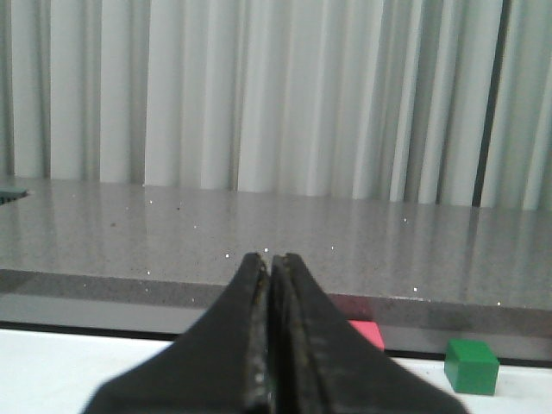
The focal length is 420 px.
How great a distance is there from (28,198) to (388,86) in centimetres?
96.4

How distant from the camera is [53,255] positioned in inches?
26.47

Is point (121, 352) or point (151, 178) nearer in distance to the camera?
point (121, 352)

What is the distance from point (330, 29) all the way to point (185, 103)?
449mm

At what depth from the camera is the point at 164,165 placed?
1.232 meters

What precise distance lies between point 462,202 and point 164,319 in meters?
0.922

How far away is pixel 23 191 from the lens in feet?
3.492

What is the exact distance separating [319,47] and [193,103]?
382 mm

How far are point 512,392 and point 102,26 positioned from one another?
47.75 inches

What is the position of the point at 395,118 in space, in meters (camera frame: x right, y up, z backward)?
(0.333, 0.194, -1.191)

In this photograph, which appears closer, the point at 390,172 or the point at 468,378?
the point at 468,378

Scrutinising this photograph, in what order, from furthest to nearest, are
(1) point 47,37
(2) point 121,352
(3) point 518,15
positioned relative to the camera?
(1) point 47,37, (3) point 518,15, (2) point 121,352

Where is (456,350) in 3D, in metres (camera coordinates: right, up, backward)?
(0.232, -0.209, -0.549)

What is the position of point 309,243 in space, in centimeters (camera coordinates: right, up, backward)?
(6.1, -10.5, -79.2)

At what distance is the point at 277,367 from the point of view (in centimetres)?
9.9

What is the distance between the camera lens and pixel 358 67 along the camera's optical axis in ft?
3.809

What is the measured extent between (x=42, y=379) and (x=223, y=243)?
336 millimetres

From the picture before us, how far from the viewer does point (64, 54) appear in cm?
119.1

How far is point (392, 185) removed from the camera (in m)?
1.213

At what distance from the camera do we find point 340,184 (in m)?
1.239

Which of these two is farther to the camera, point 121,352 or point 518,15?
point 518,15

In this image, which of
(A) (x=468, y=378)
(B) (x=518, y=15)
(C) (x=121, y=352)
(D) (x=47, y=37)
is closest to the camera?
(A) (x=468, y=378)

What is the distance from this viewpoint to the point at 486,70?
1.133 meters
